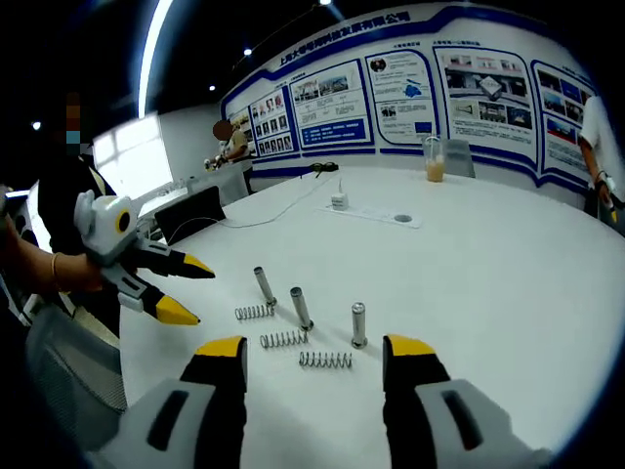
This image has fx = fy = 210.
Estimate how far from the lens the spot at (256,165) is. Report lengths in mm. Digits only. 3852
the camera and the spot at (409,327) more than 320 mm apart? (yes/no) No.
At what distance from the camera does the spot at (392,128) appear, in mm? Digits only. 1831
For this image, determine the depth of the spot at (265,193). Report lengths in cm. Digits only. 85.2
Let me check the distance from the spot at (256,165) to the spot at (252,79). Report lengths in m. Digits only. 1.781
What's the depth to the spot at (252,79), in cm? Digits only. 270.0
